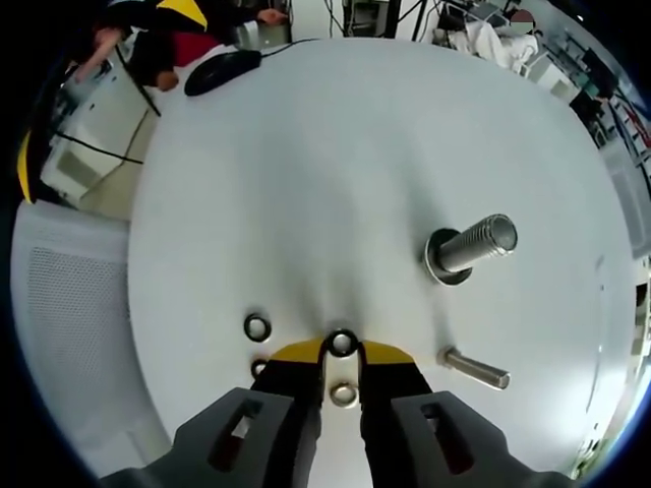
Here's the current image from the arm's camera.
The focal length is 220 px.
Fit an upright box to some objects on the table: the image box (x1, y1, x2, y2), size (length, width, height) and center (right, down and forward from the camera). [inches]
1. small silver bolt: [438, 215, 518, 272], [0.8, 0.7, 2.6], [2.8, 0.2, 3.8] in
2. large silver bolt: [423, 215, 518, 286], [1.3, 1.1, 2.6], [2.7, 0.2, 3.8] in

